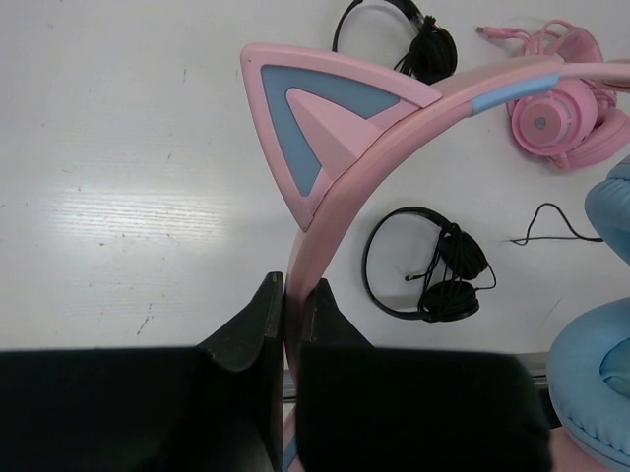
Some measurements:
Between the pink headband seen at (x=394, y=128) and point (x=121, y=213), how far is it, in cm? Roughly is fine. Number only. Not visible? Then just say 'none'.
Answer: 43
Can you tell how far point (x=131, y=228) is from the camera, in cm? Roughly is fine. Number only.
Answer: 46
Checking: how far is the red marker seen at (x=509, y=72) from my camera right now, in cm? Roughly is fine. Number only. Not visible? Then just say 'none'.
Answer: none
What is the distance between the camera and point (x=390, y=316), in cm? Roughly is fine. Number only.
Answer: 54
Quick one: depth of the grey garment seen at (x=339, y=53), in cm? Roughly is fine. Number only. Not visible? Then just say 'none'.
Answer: none
